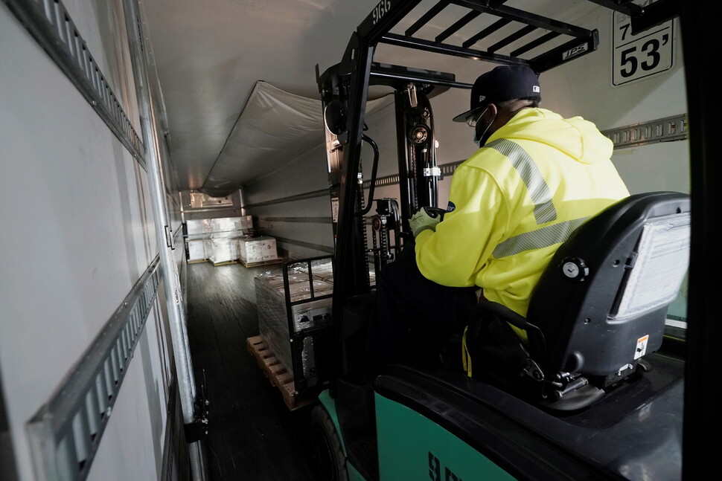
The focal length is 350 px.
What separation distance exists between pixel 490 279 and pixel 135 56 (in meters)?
1.80

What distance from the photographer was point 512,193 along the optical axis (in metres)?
1.24

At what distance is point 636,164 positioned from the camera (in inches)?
103

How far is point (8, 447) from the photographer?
1.20 feet

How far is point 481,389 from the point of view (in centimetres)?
126

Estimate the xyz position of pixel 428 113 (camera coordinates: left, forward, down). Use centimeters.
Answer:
(-52, 269, -98)

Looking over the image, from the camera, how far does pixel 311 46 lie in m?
3.41

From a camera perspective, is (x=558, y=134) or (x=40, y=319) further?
(x=558, y=134)

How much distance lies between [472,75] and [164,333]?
3.84 metres

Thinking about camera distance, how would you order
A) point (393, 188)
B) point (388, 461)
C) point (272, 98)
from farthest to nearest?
point (393, 188)
point (272, 98)
point (388, 461)

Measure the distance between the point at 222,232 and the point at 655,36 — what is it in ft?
43.1

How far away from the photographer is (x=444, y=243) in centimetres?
139

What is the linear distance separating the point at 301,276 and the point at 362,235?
1359mm

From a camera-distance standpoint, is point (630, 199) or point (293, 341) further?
point (293, 341)

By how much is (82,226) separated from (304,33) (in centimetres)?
307

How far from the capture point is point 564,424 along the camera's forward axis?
1065mm

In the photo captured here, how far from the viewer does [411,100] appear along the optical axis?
2537 mm

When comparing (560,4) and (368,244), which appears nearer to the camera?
(560,4)

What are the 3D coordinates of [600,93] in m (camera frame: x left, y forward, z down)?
(-1.91, 2.79, -1.18)

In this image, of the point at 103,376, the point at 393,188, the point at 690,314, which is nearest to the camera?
the point at 690,314

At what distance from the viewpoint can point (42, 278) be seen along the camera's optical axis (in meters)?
0.50

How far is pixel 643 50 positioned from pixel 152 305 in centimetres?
350

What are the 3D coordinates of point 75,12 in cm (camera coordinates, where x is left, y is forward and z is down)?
(73, 90, -59)
